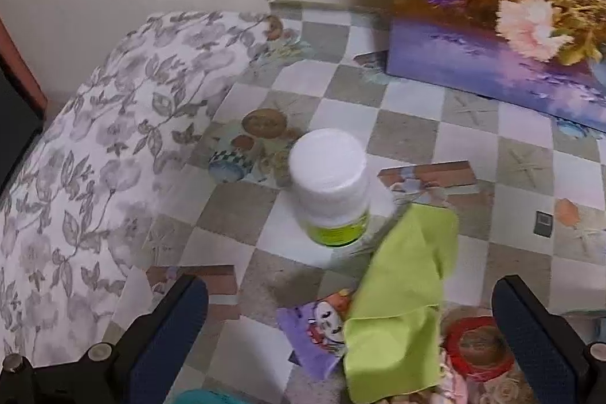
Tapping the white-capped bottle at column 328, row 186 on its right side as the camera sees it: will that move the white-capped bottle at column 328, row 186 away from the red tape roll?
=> Yes
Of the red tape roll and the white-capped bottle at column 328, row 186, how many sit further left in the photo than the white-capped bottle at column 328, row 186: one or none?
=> None
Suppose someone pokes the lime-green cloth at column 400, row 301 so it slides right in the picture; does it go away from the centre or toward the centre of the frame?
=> Away from the centre
